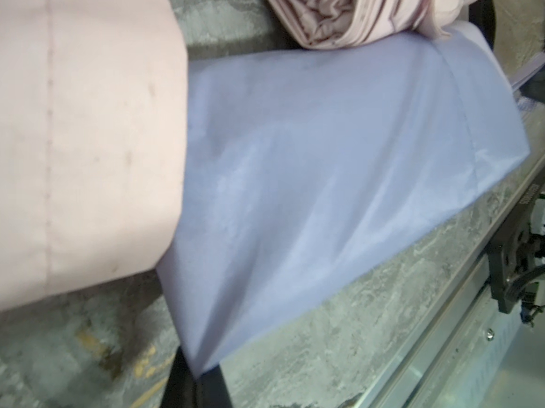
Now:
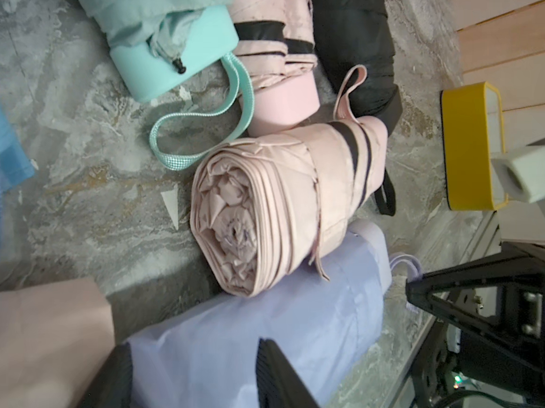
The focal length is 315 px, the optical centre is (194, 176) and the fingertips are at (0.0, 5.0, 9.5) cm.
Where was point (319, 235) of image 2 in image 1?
out of view
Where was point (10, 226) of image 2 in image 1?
out of view
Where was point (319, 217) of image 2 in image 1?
out of view
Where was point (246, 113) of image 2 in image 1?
out of view
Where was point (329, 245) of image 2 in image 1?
[441, 7]
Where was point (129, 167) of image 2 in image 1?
out of view
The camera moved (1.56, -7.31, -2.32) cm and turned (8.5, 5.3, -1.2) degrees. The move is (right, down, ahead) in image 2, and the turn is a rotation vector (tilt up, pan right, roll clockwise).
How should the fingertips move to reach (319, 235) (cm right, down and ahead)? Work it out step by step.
In image 1: out of view, so can't triangulate
Estimated depth ≈ 14.8 cm
Right of the camera ≈ 5.9 cm
Down from the camera ≈ 2.6 cm
Offset = (right, down, depth) − fingertips = (5.9, 2.6, 14.8) − (0.0, 5.0, 9.5) = (5.9, -2.4, 5.3) cm
Between the fingers? no
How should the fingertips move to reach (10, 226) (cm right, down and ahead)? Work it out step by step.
In image 1: out of view, so can't triangulate
Estimated depth ≈ 11.0 cm
Right of the camera = (x − centre x) × depth ÷ focal length = (10 − 194) × 11.0 ÷ 315 = -6.4 cm
Down from the camera = (y − centre y) × depth ÷ focal length = (226 − 176) × 11.0 ÷ 315 = 1.7 cm
Offset = (right, down, depth) − fingertips = (-6.4, 1.7, 11.0) − (0.0, 5.0, 9.5) = (-6.4, -3.3, 1.5) cm
Between the fingers? no
